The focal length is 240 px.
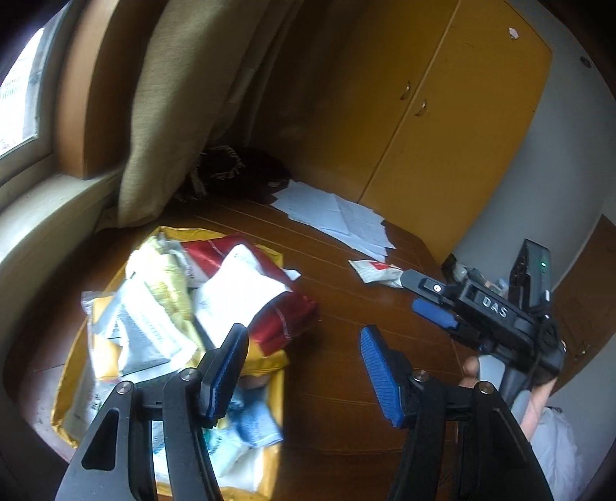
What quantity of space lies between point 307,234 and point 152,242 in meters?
0.33

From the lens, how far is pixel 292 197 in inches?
23.69

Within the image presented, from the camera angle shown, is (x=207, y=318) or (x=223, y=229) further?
(x=223, y=229)

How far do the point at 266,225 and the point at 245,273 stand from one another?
0.27 meters

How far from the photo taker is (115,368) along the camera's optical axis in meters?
0.12

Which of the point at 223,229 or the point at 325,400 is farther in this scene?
the point at 223,229

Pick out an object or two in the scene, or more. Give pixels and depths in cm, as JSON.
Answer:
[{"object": "yellow tray", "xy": [277, 396], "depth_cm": 17.5}]

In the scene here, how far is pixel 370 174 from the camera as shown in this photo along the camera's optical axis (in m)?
0.68

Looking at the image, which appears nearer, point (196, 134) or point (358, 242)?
point (196, 134)

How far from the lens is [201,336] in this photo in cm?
17.6

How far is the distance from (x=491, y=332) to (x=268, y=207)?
48.2 centimetres

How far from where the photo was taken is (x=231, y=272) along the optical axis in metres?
0.21

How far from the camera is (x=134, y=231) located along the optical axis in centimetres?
30.6

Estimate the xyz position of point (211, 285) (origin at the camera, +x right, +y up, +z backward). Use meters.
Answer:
(-0.087, -0.019, -0.209)

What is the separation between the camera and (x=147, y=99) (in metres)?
0.19

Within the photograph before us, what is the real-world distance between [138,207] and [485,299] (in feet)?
1.36

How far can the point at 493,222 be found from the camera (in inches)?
51.25

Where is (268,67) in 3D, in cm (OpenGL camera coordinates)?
(-9.8, 54.9, -48.0)
